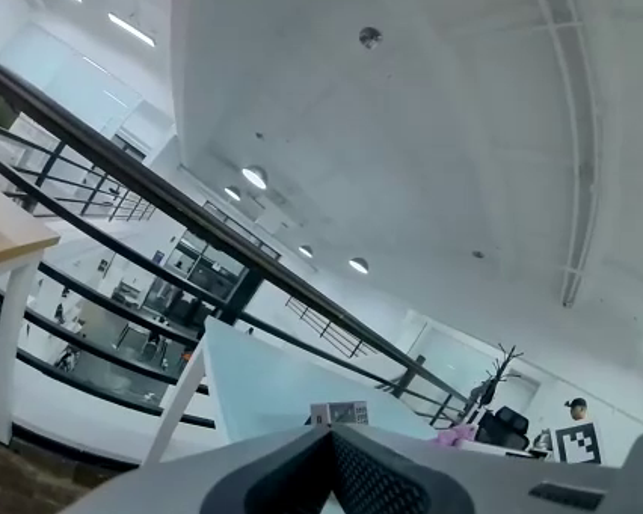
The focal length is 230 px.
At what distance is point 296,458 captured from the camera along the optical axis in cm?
6.6

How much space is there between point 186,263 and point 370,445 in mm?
8066

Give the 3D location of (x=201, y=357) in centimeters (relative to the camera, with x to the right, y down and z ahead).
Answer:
(-36.4, 28.6, 58.9)

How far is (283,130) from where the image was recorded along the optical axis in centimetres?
398.2

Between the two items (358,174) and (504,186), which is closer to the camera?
(504,186)

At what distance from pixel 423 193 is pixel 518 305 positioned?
303.3 cm

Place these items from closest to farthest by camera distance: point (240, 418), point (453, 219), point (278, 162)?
point (240, 418) → point (453, 219) → point (278, 162)

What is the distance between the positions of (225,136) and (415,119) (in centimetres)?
384.0

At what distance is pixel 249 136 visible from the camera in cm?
440.4

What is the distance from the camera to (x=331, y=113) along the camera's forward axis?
3.279 m

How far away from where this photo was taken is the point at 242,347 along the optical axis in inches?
24.38

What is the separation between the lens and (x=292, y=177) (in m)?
5.062

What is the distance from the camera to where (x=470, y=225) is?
131.14 inches

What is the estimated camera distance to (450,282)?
14.891ft

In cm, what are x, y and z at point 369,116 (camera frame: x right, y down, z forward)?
(62.7, -199.1, 301.9)

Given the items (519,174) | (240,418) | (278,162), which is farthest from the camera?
(278,162)

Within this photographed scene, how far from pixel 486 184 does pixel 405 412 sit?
3085 mm

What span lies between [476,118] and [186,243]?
7693 millimetres

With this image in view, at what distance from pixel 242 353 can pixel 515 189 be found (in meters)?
3.508

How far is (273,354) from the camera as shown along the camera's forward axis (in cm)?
73.9

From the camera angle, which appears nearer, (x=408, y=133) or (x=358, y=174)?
(x=408, y=133)

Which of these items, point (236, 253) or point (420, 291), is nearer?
point (236, 253)

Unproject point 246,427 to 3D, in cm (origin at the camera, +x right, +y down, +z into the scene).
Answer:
(-13.4, 28.2, 30.6)
